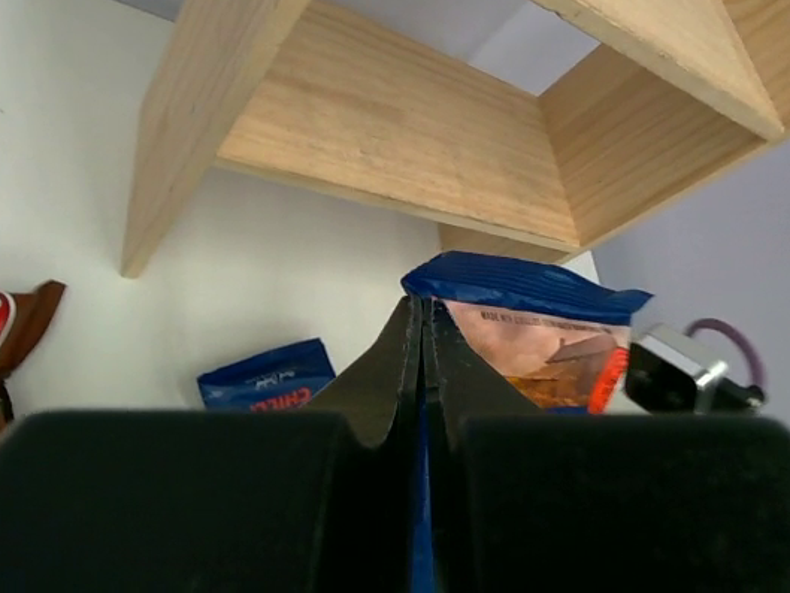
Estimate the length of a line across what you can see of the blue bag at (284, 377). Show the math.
True size: about 12.1 cm
Opposite edges: (203, 399), (330, 365)
Size in pixels = sqrt((330 - 203)^2 + (399 - 365)^2) = 131 px
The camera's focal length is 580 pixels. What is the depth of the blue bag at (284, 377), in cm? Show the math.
Distance = focal length * true size / size in pixels = 580 * 12.1 / 131 = 53.6 cm
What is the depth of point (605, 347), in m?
0.191
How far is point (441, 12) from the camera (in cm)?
76.3
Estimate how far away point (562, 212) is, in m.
0.603
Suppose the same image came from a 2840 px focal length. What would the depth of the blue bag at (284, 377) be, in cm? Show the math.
Distance = focal length * true size / size in pixels = 2840 * 12.1 / 131 = 262.3 cm
